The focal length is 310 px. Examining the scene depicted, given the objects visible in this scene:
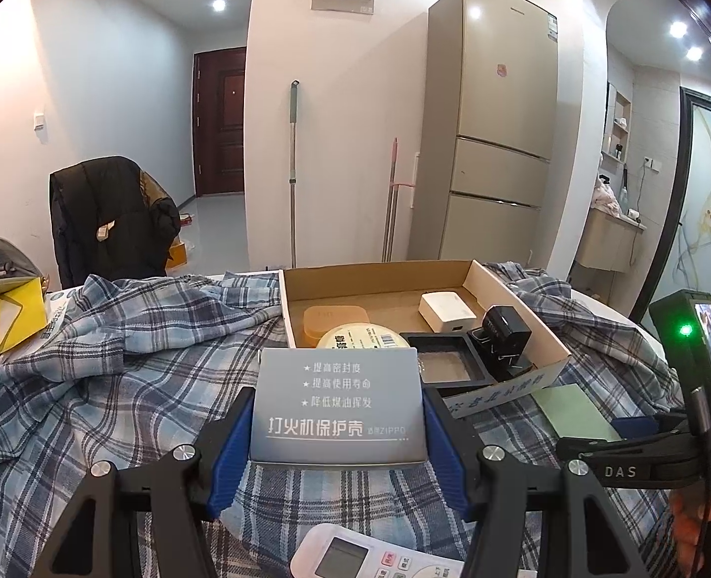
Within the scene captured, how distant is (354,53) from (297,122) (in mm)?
499

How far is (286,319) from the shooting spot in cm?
23.6

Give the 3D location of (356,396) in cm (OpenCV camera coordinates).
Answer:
(0.1, 3.9, 10.7)

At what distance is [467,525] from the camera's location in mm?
137

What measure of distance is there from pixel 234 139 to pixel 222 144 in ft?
0.617

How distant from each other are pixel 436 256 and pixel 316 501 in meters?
1.366

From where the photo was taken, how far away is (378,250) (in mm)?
1813

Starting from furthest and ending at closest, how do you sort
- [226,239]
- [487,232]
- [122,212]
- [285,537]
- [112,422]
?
[226,239] > [487,232] > [122,212] > [112,422] > [285,537]

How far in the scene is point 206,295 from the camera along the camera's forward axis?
293 mm

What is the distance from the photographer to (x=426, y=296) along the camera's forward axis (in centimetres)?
32.4

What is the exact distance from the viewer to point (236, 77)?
3125mm

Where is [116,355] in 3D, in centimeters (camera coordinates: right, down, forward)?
(-19.3, 5.0, 18.7)

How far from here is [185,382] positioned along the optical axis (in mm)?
221

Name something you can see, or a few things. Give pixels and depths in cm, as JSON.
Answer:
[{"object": "white remote", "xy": [380, 575], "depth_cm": 10.1}, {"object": "cardboard tray", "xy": [496, 292], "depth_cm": 33.3}, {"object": "green card", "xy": [572, 413], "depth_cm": 21.6}, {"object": "grey box", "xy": [335, 375], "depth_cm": 11.2}]

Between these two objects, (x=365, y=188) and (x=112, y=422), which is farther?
(x=365, y=188)

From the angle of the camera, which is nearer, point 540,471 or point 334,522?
point 540,471

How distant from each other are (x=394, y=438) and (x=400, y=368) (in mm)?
28

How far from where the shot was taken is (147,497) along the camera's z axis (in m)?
0.051
